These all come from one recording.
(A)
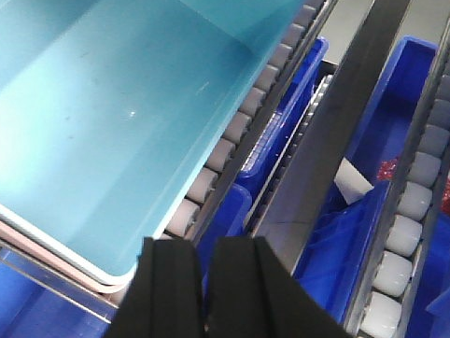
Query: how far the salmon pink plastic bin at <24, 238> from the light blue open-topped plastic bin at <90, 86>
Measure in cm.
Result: ~16.0 cm.
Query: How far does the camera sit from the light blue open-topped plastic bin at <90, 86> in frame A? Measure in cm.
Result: ~40.9 cm.
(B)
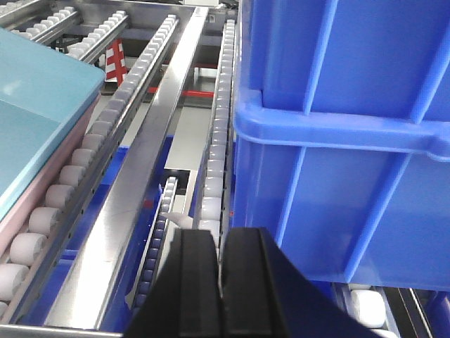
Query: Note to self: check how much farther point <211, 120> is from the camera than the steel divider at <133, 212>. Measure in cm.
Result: ~22.4 cm.
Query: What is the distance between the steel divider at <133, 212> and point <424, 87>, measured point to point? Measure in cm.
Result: ~26.8 cm.
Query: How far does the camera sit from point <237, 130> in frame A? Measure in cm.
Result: ~43.6 cm.
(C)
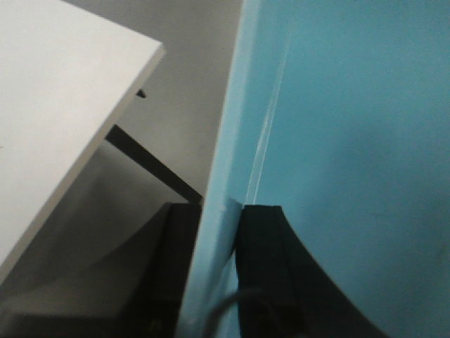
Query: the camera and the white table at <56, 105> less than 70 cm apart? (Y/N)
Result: Y.
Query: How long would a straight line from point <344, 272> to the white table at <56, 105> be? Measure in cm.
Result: ~43.4 cm.
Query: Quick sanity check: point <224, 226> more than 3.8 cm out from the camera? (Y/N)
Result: Y.
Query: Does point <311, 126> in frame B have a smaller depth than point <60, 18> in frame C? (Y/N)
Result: Y.
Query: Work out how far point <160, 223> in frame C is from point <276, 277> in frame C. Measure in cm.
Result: ~3.4 cm.
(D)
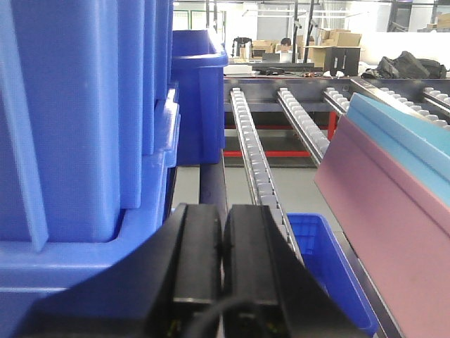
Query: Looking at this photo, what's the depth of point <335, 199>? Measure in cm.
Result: ~40.6 cm.
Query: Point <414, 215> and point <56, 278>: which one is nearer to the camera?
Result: Point <56, 278>.
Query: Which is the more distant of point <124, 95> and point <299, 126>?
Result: Point <299, 126>.
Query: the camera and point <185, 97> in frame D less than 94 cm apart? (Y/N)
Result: Y.
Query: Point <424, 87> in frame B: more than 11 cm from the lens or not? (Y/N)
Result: Y.
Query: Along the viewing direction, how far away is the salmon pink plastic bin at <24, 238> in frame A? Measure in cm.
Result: ~30.3 cm.
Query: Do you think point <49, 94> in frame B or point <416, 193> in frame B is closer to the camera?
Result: Point <416, 193> in frame B.
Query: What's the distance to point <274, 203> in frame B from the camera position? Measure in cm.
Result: ~25.7 cm.
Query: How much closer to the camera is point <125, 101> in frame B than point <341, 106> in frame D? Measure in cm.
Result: 33.7 cm.
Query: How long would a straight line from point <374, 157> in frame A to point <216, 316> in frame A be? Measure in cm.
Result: ~105.0 cm.
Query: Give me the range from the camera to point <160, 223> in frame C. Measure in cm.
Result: ~9.3 cm.
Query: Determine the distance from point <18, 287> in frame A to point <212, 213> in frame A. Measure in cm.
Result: ~61.4 cm.
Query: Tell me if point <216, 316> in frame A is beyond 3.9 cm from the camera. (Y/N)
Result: Y.
